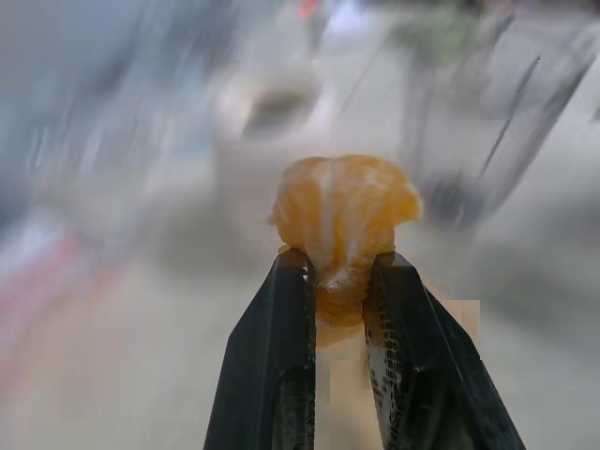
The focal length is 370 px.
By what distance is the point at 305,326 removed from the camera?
0.211 ft

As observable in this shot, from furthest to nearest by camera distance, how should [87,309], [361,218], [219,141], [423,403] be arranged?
1. [87,309]
2. [219,141]
3. [361,218]
4. [423,403]

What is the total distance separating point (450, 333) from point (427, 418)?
1.5cm

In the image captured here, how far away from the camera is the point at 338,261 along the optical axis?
83 millimetres

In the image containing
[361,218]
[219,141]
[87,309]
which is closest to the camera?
[361,218]

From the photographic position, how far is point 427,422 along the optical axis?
62mm

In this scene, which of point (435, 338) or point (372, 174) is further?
point (372, 174)

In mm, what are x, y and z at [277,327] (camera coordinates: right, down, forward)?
(-3, 18, 64)

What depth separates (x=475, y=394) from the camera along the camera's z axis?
0.058m

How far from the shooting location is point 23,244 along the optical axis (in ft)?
1.170

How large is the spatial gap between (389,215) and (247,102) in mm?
262

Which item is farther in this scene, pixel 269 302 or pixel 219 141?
pixel 219 141

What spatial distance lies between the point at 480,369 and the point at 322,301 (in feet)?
0.122

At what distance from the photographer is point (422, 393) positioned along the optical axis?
0.200ft

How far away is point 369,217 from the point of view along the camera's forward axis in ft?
0.273

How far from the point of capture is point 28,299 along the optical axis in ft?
1.100

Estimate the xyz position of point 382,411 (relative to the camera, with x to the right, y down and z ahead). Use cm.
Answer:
(1.8, 3.9, 7.6)

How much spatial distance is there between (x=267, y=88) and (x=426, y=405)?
30.8cm

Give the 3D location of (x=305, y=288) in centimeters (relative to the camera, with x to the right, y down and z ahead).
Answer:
(0.1, 1.2, 7.2)

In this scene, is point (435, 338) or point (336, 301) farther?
point (336, 301)

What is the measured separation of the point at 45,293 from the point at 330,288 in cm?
36.0

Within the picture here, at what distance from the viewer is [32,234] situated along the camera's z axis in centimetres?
36.8

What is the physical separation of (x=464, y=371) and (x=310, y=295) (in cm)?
3.0
